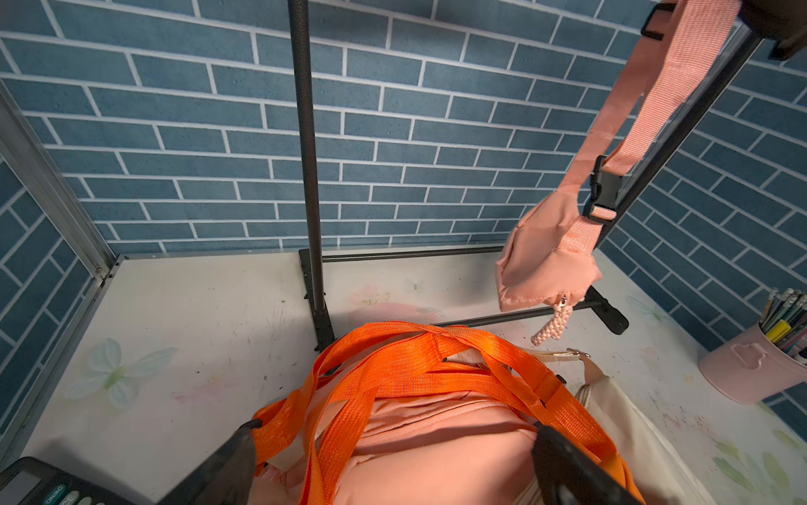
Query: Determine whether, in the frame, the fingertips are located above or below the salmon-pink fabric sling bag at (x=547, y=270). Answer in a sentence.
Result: In the frame, the fingertips are below the salmon-pink fabric sling bag at (x=547, y=270).
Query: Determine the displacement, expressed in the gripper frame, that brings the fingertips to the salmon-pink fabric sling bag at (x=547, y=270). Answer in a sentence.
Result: The gripper should go 20.9 cm right, 8.7 cm down and 28.1 cm forward.
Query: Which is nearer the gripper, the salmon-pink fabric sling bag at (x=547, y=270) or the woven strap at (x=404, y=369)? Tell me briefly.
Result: closer: the woven strap
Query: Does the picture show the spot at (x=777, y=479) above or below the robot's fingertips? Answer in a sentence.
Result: The spot at (x=777, y=479) appears below the robot's fingertips in the picture.
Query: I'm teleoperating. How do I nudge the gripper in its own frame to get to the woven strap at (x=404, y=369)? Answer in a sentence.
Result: Measured from the fingertips in gripper coordinates, the woven strap at (x=404, y=369) lies 1.1 cm right, 13.8 cm down and 16.5 cm forward.
